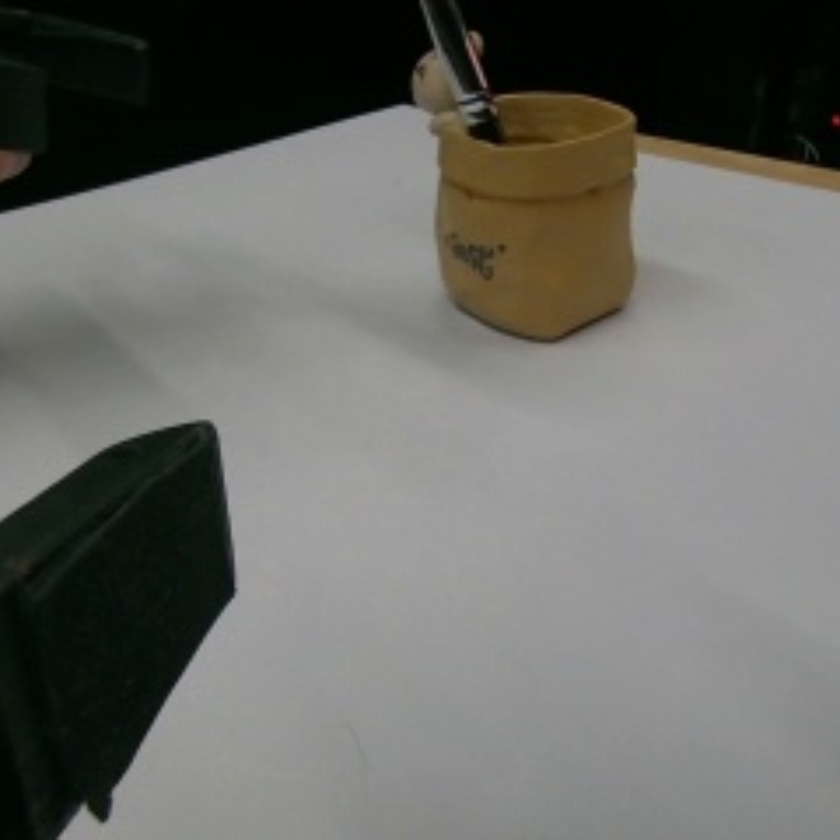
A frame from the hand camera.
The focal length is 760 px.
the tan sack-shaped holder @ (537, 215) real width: 3.0 inches
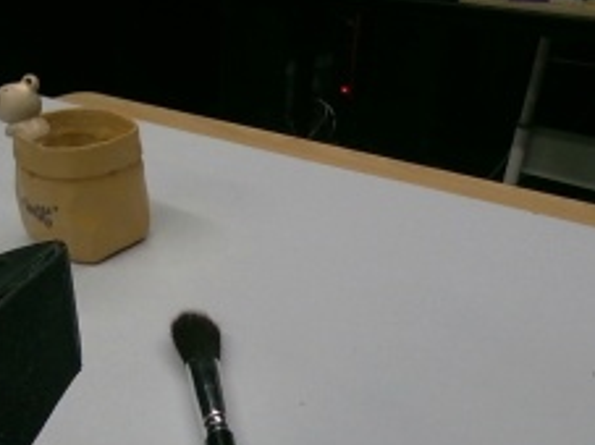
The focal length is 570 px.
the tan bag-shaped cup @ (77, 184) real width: 3.0 inches
